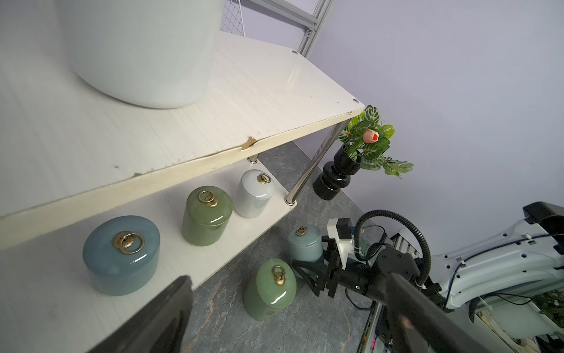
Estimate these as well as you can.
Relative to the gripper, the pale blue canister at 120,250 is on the left.
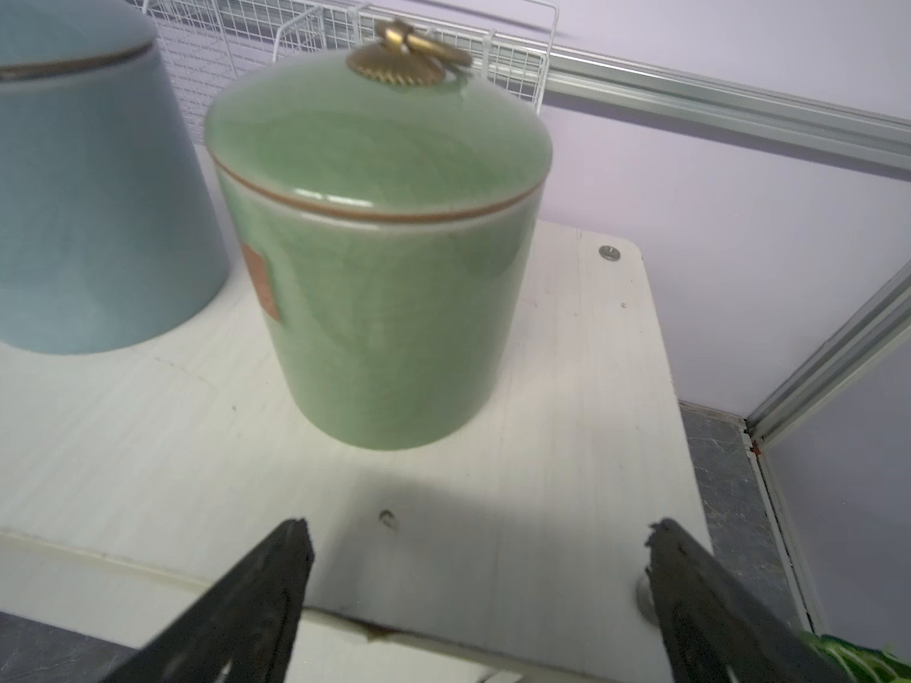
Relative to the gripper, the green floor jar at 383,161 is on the left.
